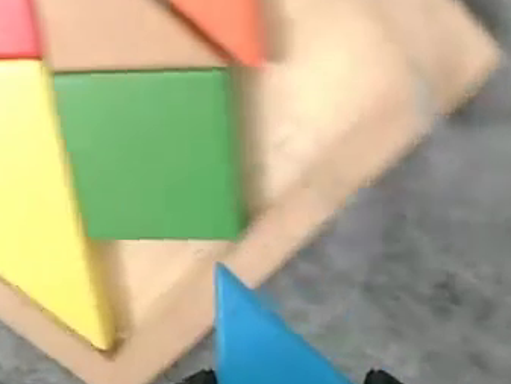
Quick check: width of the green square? 3.5 cm
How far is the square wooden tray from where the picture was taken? 12.8 cm
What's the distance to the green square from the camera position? 13.9 cm
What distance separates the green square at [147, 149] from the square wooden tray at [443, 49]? 6.1 cm
